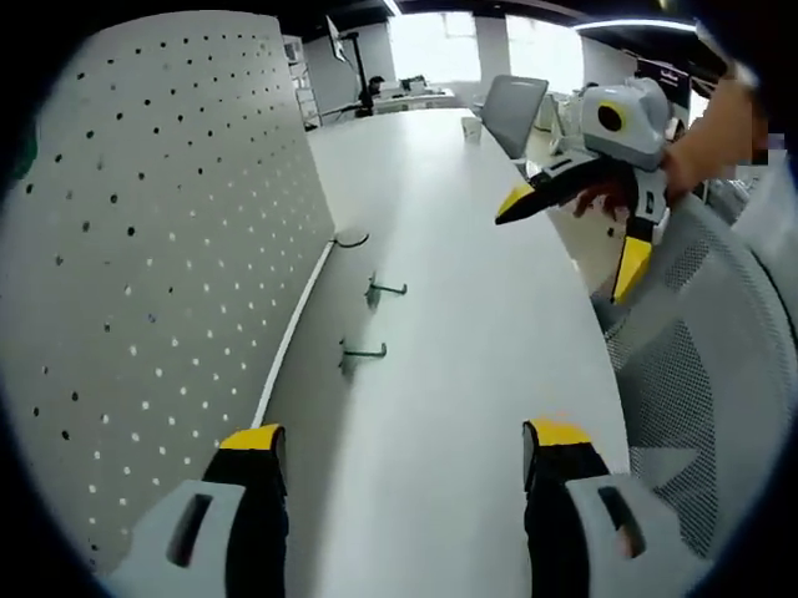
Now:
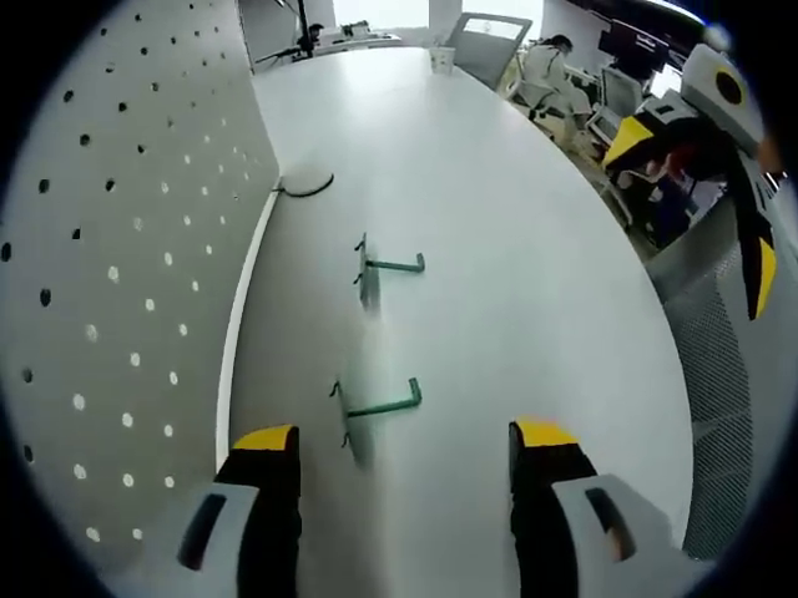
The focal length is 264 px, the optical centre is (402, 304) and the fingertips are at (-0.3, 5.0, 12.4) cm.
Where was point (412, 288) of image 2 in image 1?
[396, 302]
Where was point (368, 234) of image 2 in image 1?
[378, 271]
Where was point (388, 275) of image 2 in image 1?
[385, 295]
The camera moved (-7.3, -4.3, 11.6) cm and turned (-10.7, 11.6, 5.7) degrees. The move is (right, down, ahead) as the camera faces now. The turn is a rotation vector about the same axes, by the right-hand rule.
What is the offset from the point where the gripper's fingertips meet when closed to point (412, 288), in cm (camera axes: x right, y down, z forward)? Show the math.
Match in image 1: (396, 302)
Lens distortion: small
With the camera's turn undone = (396, 302) rotated by (10.7, -11.6, -5.7) degrees = (338, 255)
Shift in x = 338 - 412 = -74 px
Pixels from centre = 338 - 402 = -64 px
Depth = (focal length * move right - pixels from centre * move ahead) / shift = (264 * (-7.3) - (-64) * 11.6) / (-74) = (-1927.2 - (-742.4)) / (-74) = -1184.8 / (-74) = 16.0 cm
Right of the camera = (x - centre x) * depth / focal length = (412 - 402) * 16.0 / 264 = 0.6 cm
Down from the camera = (y - centre y) * depth / focal length = (288 - 304) * 16.0 / 264 = -1.0 cm
Offset = (right, down, depth) - fingertips = (0.6, -1.0, 16.0) - (-0.3, 5.0, 12.4) = (0.9, -6.0, 3.6) cm
Between the fingers? no
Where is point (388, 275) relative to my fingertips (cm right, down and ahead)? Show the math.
Match in image 1: (385, 295)
Lens distortion: small
With the camera's turn undone = (385, 295) rotated by (10.7, -11.6, -5.7) degrees = (325, 248)
Shift in x = 325 - 388 = -63 px
Pixels from centre = 325 - 402 = -77 px
Depth = (focal length * move right - pixels from centre * move ahead) / shift = (264 * (-7.3) - (-77) * 11.6) / (-63) = (-1927.2 - (-893.2)) / (-63) = -1034 / (-63) = 16.4 cm
Right of the camera = (x - centre x) * depth / focal length = (388 - 402) * 16.4 / 264 = -0.9 cm
Down from the camera = (y - centre y) * depth / focal length = (275 - 304) * 16.4 / 264 = -1.8 cm
Offset = (right, down, depth) - fingertips = (-0.9, -1.8, 16.4) - (-0.3, 5.0, 12.4) = (-0.6, -6.8, 4.0) cm
Between the fingers? no
